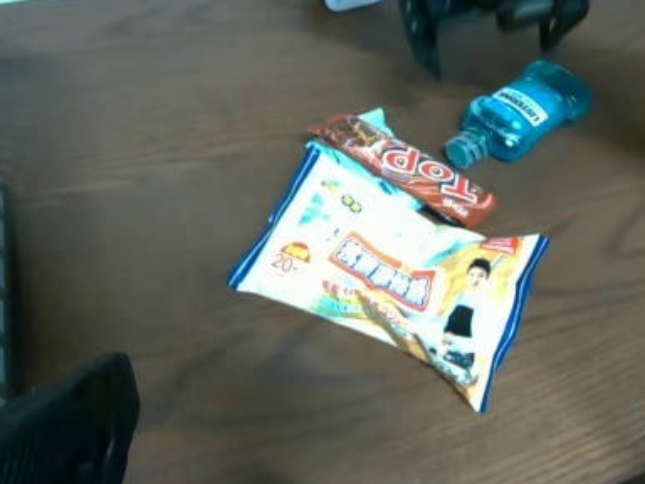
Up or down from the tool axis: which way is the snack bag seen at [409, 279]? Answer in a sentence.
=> Go down.
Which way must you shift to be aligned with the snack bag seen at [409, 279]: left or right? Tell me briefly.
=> The snack bag seen at [409, 279]? right.
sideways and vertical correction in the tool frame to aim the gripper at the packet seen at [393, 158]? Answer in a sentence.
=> Move the gripper 0.1 cm right and 11.6 cm down.
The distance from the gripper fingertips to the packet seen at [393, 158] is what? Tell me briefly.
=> My estimate: 39.5 cm.
